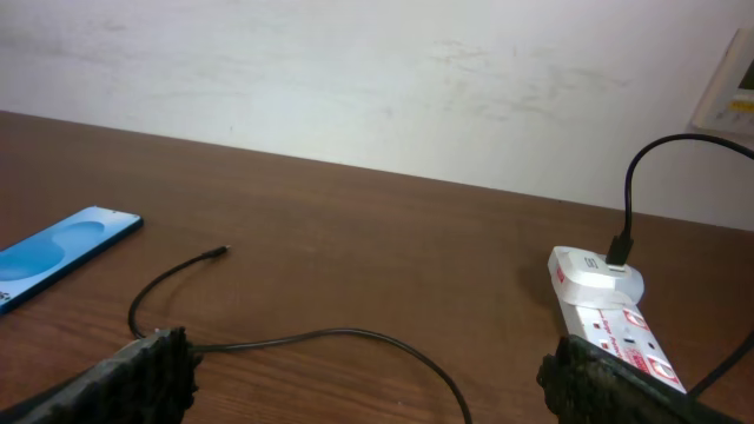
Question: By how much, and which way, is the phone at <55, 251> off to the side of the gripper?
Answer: Roughly 309 millimeters left for the phone at <55, 251>.

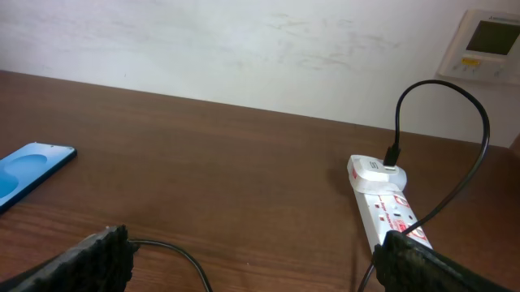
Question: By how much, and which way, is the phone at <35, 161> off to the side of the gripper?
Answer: Roughly 304 millimeters left for the phone at <35, 161>.

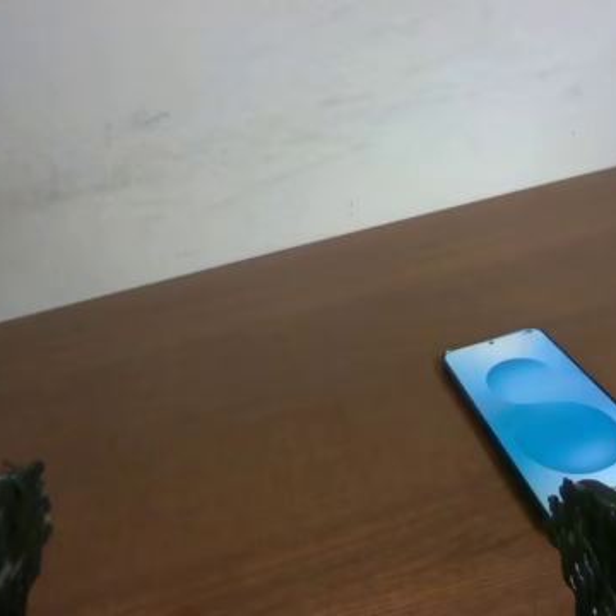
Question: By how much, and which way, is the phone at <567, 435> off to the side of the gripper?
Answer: Roughly 144 millimeters right for the phone at <567, 435>.

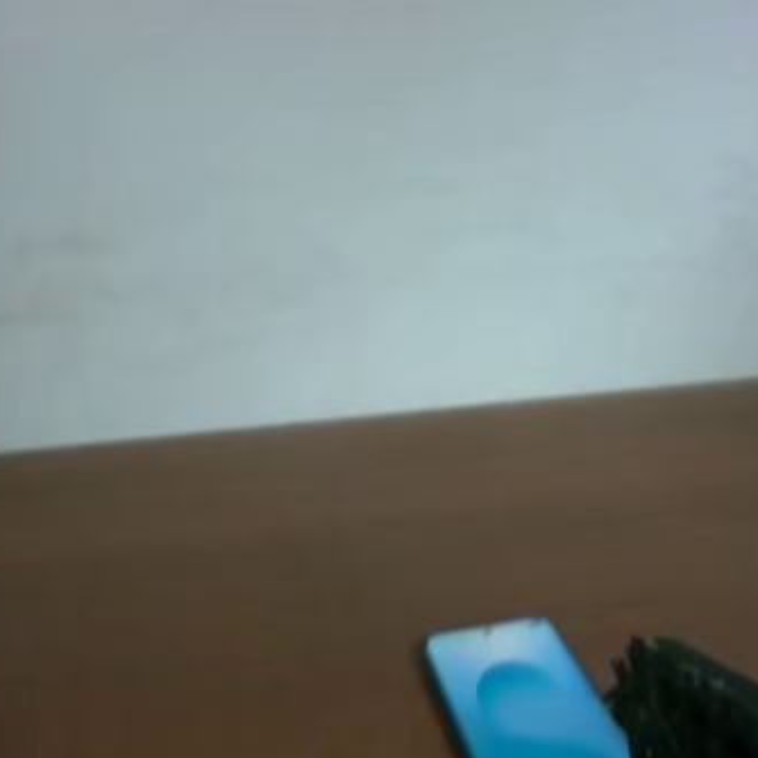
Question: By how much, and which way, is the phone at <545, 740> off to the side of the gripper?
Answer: Roughly 119 millimeters right for the phone at <545, 740>.

